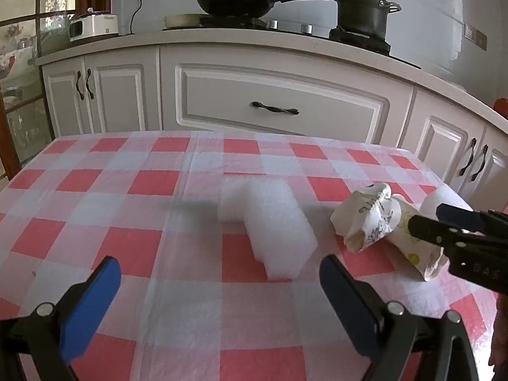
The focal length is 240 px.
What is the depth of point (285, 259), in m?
0.160
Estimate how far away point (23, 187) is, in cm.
27.6
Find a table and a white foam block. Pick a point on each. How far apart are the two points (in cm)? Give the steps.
Table: at (181, 325), depth ≈ 15.0 cm
White foam block: at (260, 222), depth ≈ 17.4 cm
Gap in the image plane ≈ 9.0 cm
Depth gap = 17.4 − 15.0 = 2.4 cm
Straight-line distance = √(gap in the image plane² + depth gap²) = √(9.0² + 2.4²) = 9.3 cm
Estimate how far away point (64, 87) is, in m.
0.856
